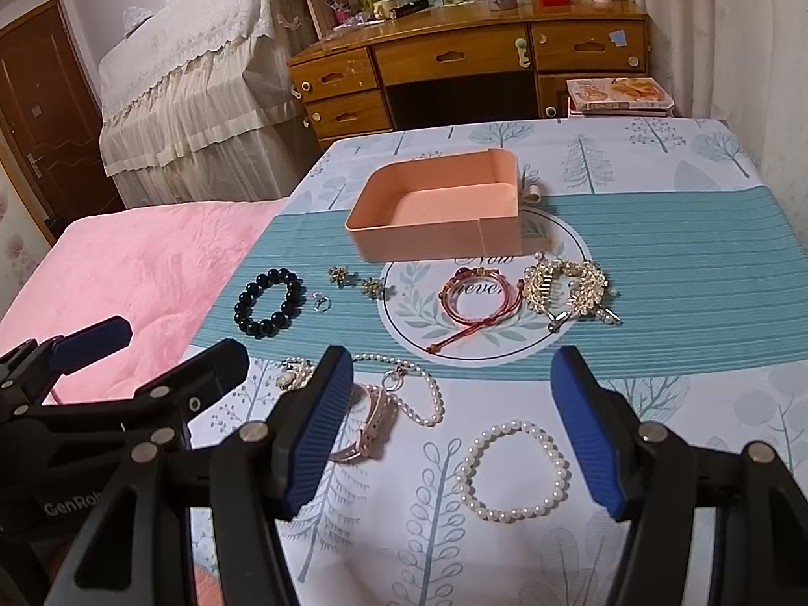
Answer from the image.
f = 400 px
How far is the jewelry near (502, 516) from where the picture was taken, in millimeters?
It's 215 millimeters away.
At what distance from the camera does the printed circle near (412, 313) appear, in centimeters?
About 36.2 centimeters.
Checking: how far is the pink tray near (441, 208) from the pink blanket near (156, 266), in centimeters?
roughly 78.8 centimeters
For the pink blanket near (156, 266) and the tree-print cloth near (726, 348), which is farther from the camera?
The more distant is the pink blanket.
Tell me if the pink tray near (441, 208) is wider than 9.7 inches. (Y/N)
N
